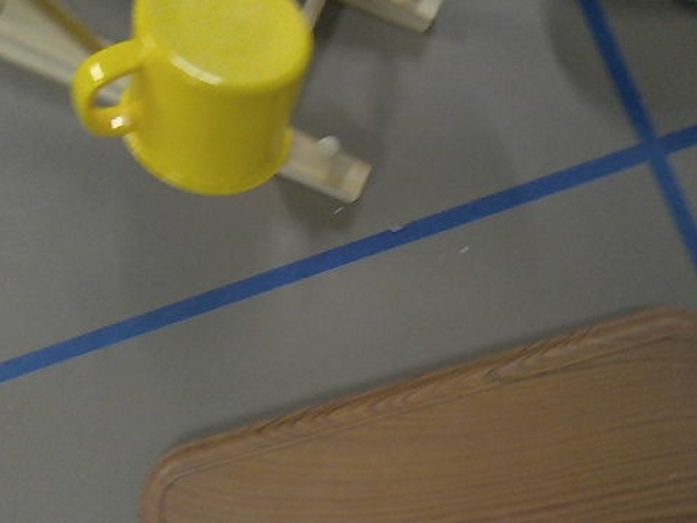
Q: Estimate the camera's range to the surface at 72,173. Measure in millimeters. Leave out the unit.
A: 365
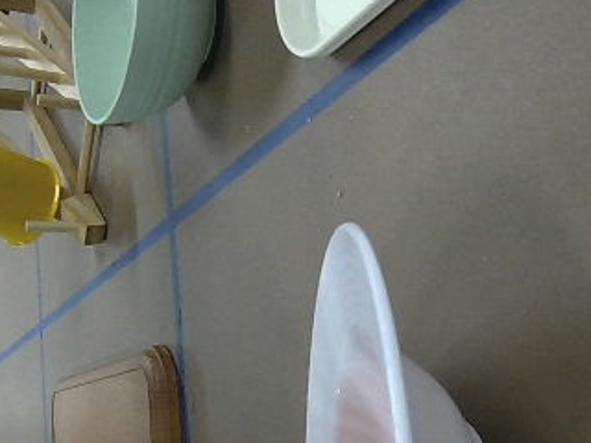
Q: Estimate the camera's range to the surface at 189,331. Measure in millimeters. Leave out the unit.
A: 525
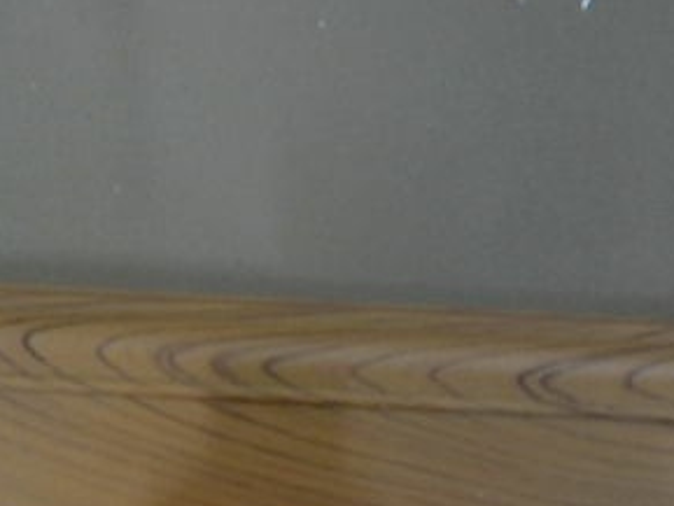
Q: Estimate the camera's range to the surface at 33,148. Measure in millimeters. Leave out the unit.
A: 183
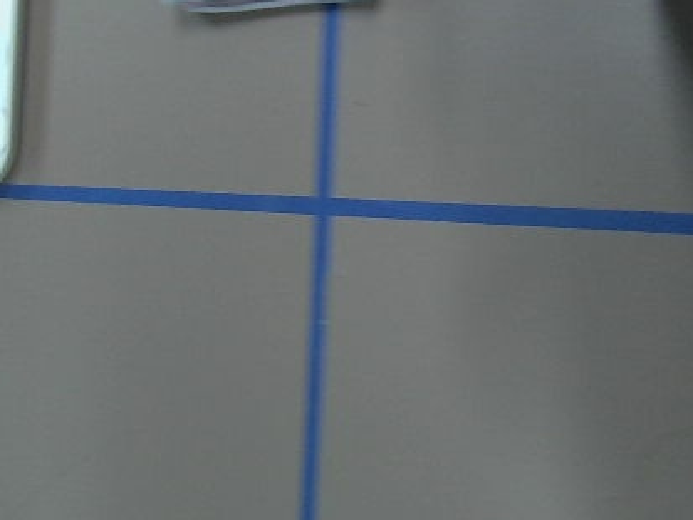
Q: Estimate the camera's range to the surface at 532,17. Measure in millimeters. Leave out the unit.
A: 383
